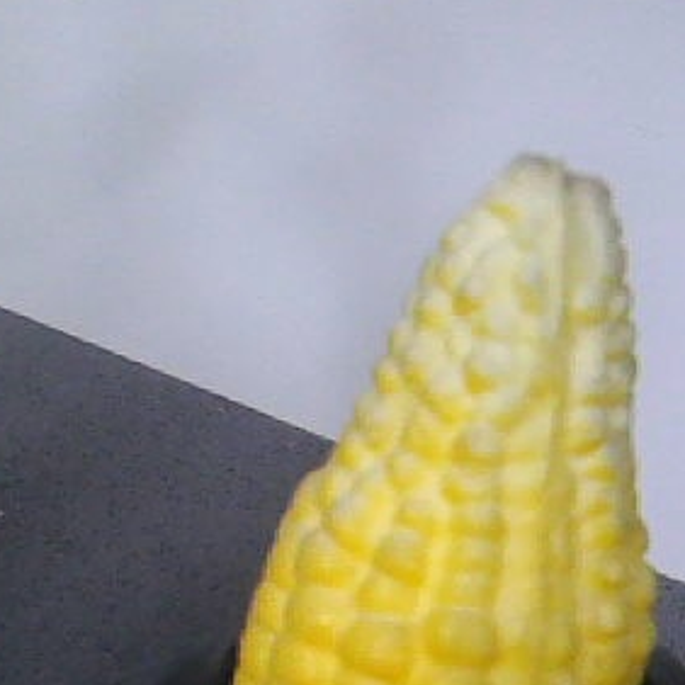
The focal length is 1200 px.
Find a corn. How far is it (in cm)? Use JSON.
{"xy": [445, 647], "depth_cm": 9.1}
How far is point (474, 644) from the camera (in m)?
0.091
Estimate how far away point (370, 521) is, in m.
0.096
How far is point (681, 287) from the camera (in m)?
0.581
